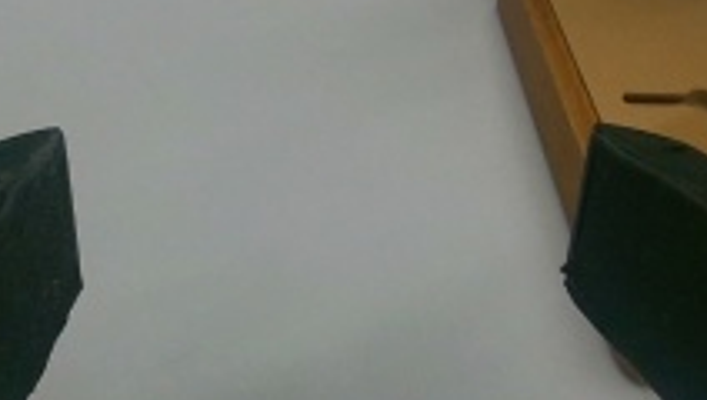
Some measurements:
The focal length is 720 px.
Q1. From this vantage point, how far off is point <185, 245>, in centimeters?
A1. 19.4 centimetres

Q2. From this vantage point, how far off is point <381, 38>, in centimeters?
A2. 26.9 centimetres

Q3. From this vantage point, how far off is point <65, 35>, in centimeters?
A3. 25.2 centimetres

